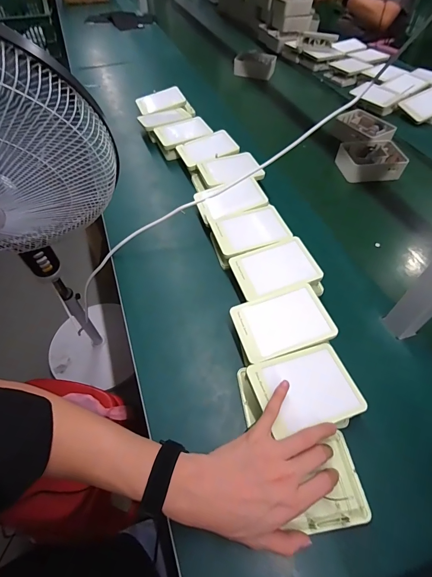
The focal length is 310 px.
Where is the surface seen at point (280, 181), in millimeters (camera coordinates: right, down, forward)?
(153, -256, 742)

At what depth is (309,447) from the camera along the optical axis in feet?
1.132

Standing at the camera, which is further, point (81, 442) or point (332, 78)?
point (332, 78)

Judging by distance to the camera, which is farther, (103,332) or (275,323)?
(103,332)

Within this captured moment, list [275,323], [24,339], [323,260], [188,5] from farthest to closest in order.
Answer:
1. [188,5]
2. [24,339]
3. [323,260]
4. [275,323]

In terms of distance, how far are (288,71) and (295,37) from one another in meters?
0.152

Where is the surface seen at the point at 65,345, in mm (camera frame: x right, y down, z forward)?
(-588, 221, 1210)

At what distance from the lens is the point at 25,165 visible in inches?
18.77

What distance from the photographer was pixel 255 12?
52.43 inches

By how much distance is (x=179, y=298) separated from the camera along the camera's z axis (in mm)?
559

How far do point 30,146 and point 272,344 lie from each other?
441 millimetres

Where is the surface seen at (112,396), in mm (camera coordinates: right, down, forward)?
(-251, 261, 753)

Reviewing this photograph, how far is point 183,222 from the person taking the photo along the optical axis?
2.211ft

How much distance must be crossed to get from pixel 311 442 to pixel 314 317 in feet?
0.593

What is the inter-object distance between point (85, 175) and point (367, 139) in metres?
0.712

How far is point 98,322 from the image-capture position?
4.171 ft

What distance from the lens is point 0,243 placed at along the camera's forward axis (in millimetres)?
597

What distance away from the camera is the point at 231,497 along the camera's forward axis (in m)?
0.311

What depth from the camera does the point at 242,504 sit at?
1.020ft

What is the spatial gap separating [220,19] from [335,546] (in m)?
2.239

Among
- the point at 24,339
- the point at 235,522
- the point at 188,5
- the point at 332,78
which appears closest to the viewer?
the point at 235,522

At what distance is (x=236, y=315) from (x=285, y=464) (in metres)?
0.212

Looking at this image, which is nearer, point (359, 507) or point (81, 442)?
point (81, 442)
